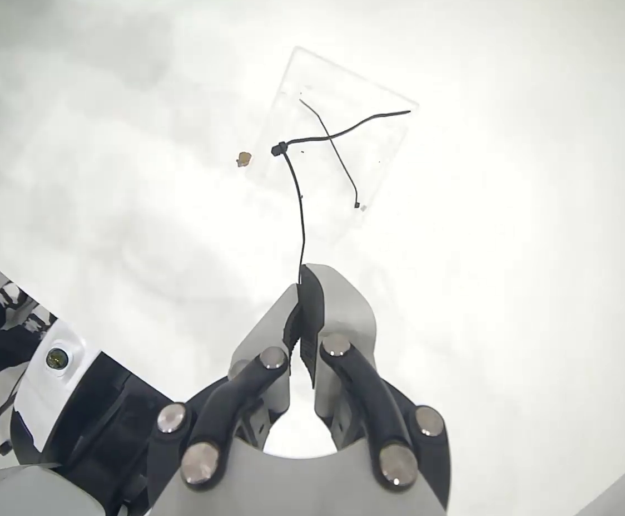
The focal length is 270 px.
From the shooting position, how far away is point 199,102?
229 mm

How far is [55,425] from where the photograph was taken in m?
0.563

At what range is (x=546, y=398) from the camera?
0.272 m

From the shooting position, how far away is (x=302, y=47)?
0.220m

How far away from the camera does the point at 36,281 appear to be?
0.864 feet

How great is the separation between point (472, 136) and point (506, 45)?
3.18 inches

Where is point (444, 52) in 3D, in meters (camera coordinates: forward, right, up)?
(0.217, 0.109, 0.172)

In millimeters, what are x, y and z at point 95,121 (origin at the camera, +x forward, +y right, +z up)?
(236, -196, 124)

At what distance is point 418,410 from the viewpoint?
0.066m

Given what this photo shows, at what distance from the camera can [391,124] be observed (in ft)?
0.750

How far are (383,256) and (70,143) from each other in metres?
0.307

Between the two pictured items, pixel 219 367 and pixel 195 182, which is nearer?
pixel 195 182

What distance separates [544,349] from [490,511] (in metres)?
0.216

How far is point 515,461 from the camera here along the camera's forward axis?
28.7 cm

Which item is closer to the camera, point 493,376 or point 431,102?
point 431,102

